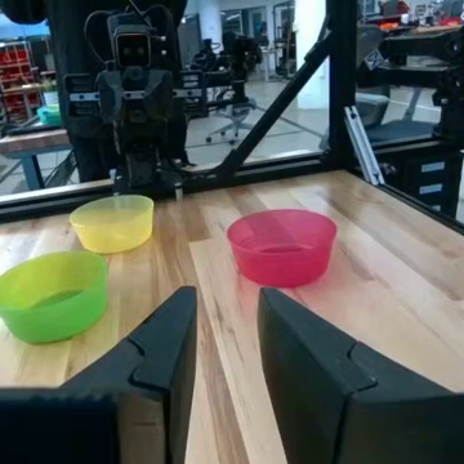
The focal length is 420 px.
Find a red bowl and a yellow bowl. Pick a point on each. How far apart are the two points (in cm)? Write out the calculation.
Red bowl: at (280, 239), depth ≈ 51.8 cm
Yellow bowl: at (125, 230), depth ≈ 55.6 cm
Gap across the image ≈ 19.8 cm
Depth gap = 55.6 − 51.8 = 3.8 cm
Straight-line distance = √(gap across the image² + depth gap²) = √(19.8² + 3.8²) = 20.2 cm
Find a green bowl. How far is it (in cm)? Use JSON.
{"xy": [34, 297], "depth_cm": 46.0}
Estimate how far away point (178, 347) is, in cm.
7.2
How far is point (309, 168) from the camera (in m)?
0.77
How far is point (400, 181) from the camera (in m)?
0.80
